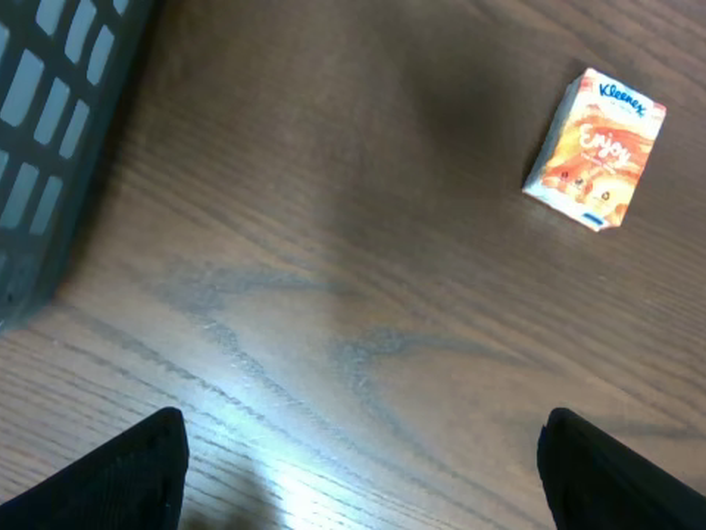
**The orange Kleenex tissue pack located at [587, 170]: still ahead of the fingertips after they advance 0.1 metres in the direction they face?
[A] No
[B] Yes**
B

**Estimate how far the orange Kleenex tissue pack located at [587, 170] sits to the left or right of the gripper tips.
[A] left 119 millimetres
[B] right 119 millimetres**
B

